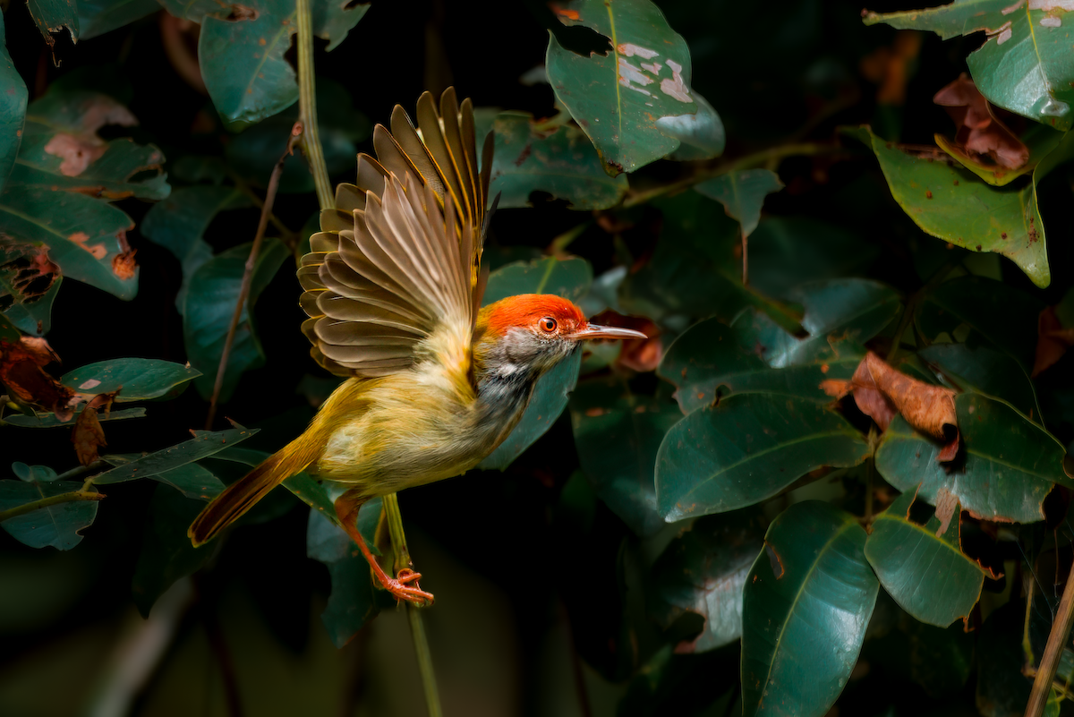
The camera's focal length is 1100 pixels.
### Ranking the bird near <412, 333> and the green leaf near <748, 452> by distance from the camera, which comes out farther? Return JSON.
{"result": "green leaf"}

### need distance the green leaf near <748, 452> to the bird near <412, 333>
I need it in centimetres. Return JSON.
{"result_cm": 8.6}

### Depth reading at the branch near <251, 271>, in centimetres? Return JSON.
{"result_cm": 25.9}

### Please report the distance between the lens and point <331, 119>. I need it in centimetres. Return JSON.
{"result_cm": 31.3}

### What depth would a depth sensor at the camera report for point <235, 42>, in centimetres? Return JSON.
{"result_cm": 26.3}

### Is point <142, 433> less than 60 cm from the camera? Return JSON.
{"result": true}

